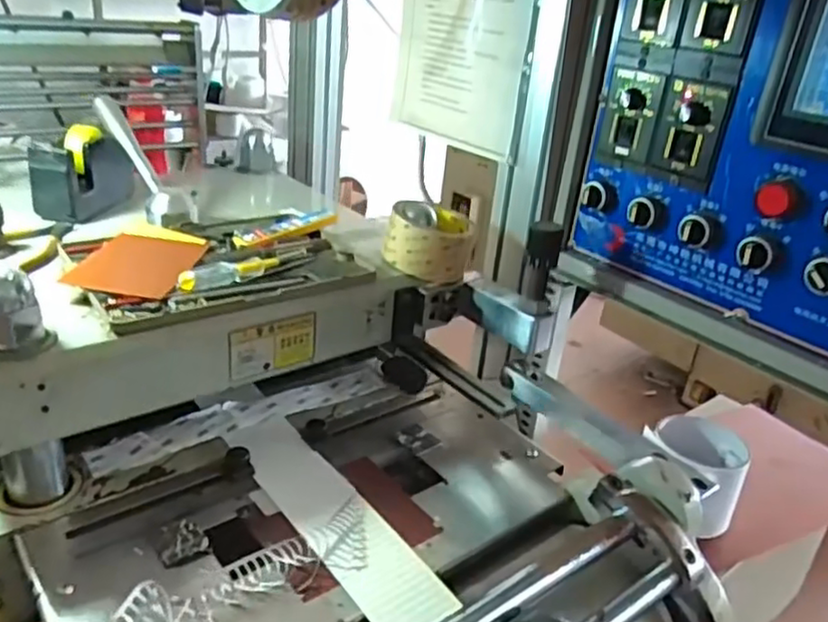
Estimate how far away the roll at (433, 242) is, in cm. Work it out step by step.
Opposite edges: (386, 229), (471, 256)
True size across the line of sight ≈ 9.5 cm
Size in pixels = sqrt((471 - 386)^2 + (256 - 229)^2) = 89 px
Focal length ≈ 680 px
Distance from the camera = focal length * true size / size in pixels = 680 * 9.5 / 89 = 72.6 cm
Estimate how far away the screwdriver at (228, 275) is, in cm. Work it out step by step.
Opposite edges: (176, 283), (279, 262)
True size across the line of sight ≈ 9.6 cm
Size in pixels = sqrt((279 - 176)^2 + (283 - 262)^2) = 105 px
Distance from the camera = focal length * true size / size in pixels = 680 * 9.6 / 105 = 62.2 cm
